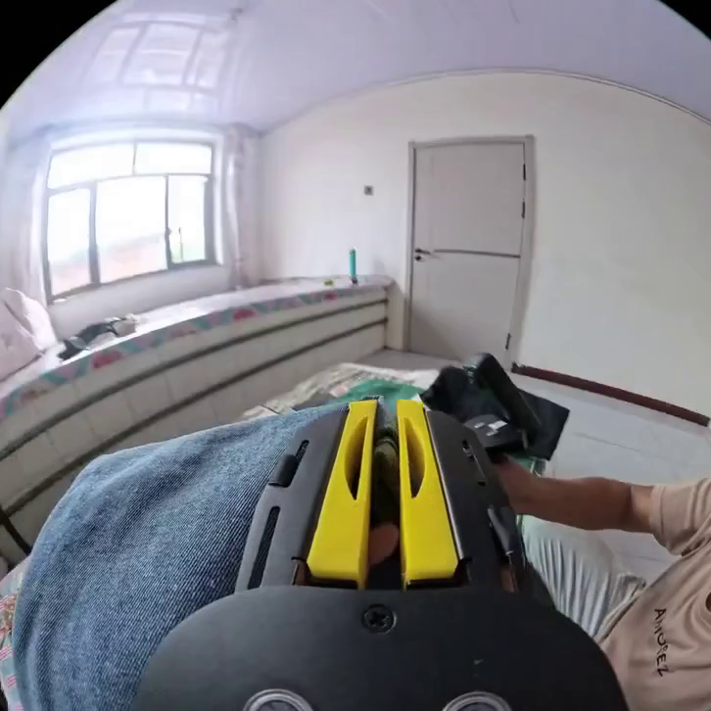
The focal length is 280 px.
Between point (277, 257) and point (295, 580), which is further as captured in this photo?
point (277, 257)

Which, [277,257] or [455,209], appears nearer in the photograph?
[455,209]

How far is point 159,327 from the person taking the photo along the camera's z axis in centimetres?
136.7

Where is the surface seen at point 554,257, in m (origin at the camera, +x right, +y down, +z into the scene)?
(1.824, -1.024, 2.130)

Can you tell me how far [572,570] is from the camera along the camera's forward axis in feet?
1.218

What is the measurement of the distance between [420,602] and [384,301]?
3.335 meters

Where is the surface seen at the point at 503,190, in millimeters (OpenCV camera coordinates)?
(1362, -1682, 2234)

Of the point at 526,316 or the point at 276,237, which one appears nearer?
the point at 526,316

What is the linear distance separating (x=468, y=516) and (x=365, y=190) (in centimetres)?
361.4

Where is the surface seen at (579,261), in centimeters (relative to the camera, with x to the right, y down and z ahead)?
(201.9, -98.4, 199.3)

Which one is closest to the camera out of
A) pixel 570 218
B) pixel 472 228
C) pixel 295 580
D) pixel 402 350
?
pixel 295 580

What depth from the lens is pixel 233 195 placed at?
139.63 inches

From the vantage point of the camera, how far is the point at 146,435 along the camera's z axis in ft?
4.374

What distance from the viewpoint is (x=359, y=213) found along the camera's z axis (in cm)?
318.4

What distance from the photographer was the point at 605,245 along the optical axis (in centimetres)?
178.4

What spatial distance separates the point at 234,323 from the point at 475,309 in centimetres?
229.5

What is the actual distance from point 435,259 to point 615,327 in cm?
198.0

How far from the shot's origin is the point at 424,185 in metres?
2.673

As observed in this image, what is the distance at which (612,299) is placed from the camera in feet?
6.125

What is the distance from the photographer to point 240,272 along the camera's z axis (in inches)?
157.19

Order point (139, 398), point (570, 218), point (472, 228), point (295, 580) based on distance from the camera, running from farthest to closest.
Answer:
point (472, 228) → point (570, 218) → point (139, 398) → point (295, 580)

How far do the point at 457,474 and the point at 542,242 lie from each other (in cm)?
293.5

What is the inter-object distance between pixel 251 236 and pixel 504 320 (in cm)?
372.5
